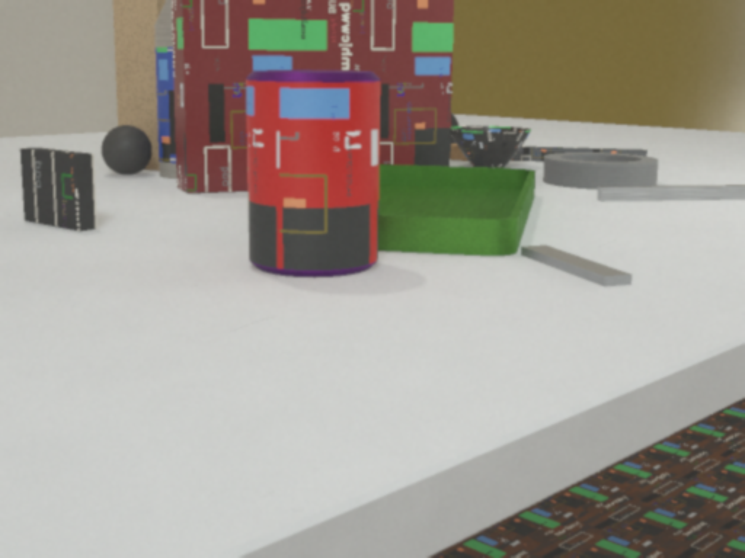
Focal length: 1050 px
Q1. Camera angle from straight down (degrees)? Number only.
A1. 78

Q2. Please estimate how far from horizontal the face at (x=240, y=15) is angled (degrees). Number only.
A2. 90

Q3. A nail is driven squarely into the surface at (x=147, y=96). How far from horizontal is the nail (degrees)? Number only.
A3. 0

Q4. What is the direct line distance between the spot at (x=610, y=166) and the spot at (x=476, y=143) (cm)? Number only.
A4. 19

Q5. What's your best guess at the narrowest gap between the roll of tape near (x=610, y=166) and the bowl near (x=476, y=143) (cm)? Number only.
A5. 7

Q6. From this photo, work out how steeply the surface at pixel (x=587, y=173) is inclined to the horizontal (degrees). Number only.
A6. 90

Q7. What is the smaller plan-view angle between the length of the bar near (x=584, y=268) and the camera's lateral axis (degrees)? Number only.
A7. 69

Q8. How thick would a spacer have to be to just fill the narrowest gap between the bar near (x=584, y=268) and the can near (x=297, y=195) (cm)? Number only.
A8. 9

